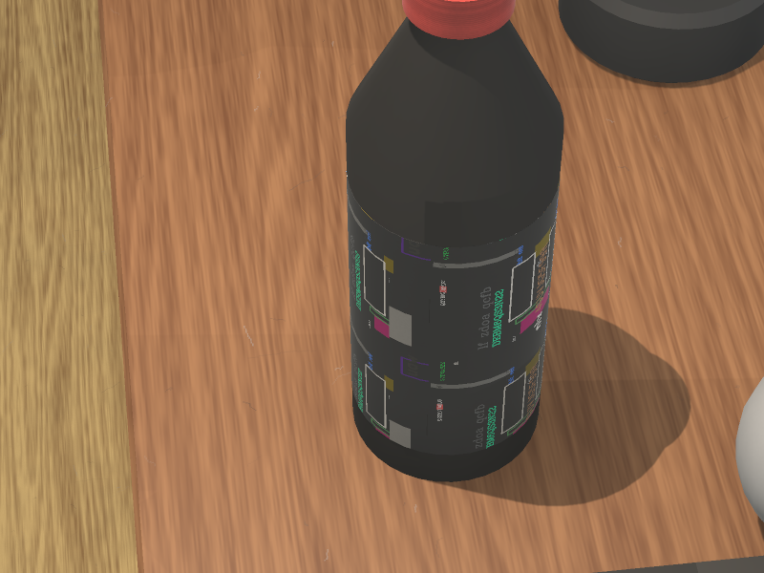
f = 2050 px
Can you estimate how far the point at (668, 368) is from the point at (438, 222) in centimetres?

~15.4 centimetres

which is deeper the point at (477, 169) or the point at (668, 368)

the point at (668, 368)

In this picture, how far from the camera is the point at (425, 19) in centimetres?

~53.1 centimetres

